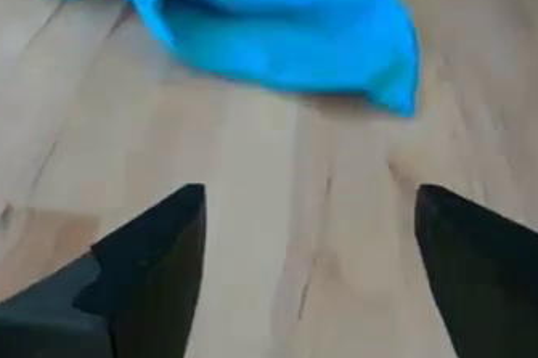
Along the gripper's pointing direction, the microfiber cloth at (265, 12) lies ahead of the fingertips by 0.29m.
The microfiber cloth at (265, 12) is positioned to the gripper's left.
